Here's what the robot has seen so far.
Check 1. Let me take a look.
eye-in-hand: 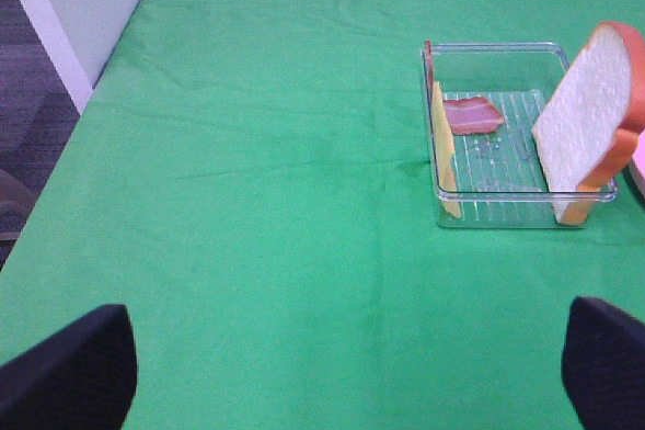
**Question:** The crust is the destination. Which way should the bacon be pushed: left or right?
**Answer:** right

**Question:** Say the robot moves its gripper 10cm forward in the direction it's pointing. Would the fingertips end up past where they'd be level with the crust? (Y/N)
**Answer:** N

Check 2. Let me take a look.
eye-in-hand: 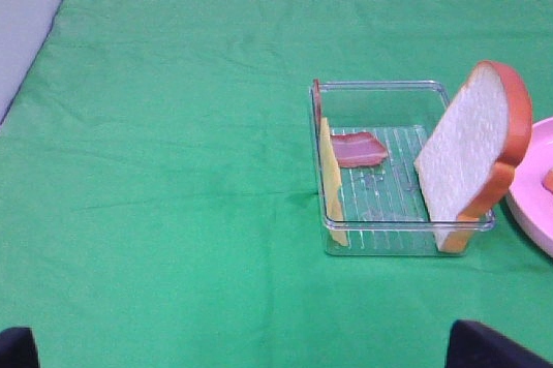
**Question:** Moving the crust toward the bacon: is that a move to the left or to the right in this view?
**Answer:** left

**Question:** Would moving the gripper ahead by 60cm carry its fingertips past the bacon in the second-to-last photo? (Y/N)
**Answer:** Y

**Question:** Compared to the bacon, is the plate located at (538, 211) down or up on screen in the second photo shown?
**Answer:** down

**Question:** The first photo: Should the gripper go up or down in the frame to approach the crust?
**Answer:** up

